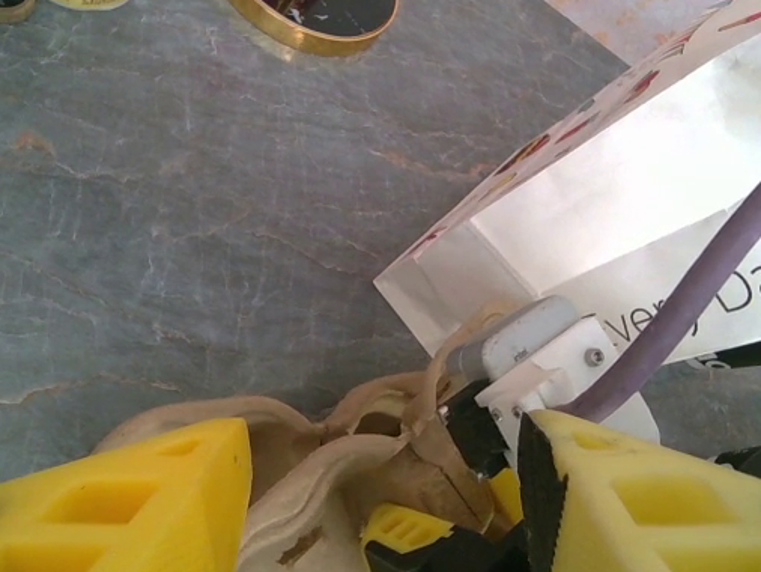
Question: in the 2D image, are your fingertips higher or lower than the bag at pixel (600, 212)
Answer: Lower.

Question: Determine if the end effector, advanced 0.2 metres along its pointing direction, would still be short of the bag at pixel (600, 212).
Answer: No.

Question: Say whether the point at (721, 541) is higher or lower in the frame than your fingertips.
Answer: Lower.

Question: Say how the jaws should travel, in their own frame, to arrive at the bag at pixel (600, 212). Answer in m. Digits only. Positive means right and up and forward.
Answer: [0.088, -0.028, 0.150]

